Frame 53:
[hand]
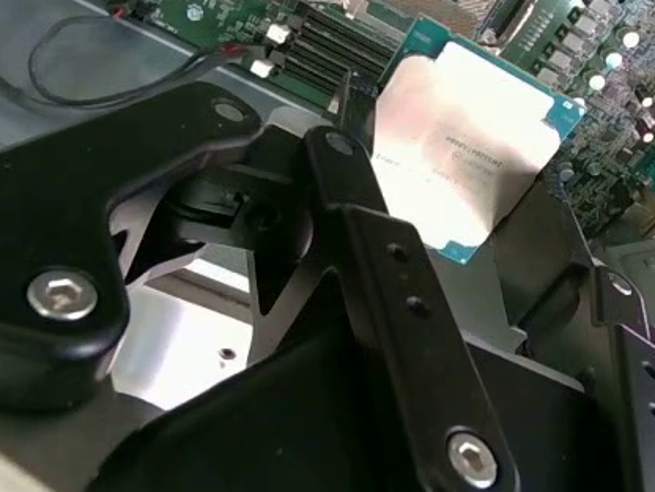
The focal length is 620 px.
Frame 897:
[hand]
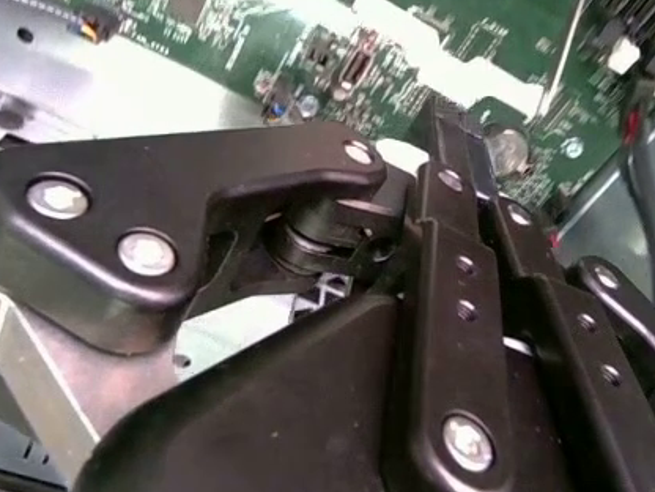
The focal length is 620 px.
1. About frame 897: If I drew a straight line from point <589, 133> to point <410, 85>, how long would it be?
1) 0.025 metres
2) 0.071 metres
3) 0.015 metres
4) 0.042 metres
2)
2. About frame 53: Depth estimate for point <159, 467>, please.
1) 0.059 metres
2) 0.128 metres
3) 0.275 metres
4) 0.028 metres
1)
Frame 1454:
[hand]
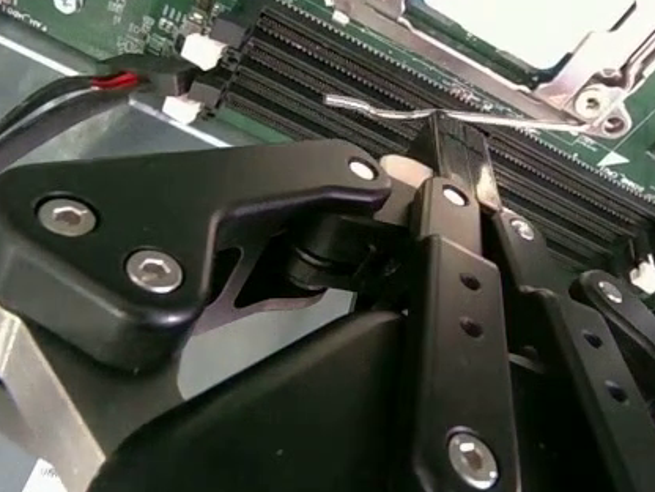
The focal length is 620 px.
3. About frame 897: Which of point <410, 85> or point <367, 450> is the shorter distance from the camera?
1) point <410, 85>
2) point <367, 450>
2)
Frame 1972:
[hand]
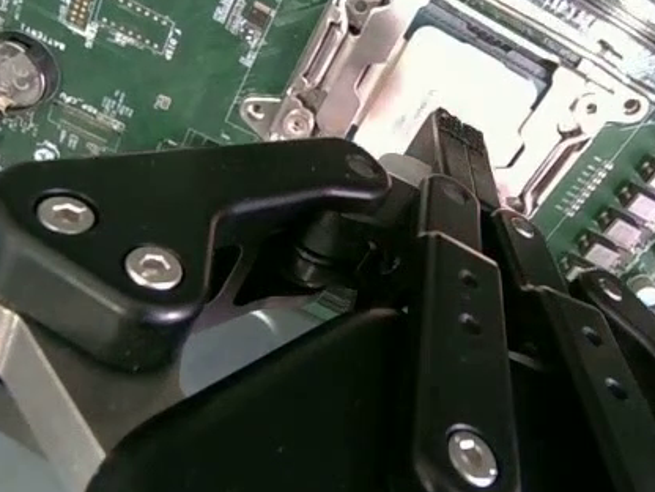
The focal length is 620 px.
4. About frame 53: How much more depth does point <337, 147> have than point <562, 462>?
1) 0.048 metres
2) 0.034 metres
2)
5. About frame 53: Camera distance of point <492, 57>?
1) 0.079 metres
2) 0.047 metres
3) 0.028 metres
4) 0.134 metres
4)
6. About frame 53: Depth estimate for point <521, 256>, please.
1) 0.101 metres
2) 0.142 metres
2)
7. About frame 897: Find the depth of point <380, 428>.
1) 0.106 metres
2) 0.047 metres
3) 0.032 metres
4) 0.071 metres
4)
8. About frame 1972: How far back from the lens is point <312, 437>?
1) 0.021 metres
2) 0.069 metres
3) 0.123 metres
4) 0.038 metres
2)
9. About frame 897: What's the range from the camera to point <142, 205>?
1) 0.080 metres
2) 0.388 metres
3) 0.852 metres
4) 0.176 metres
1)
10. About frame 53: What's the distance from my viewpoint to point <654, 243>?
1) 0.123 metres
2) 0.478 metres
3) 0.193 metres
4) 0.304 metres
4)
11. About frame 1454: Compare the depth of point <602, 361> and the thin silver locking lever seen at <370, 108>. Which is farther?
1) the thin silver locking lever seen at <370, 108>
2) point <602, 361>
1)
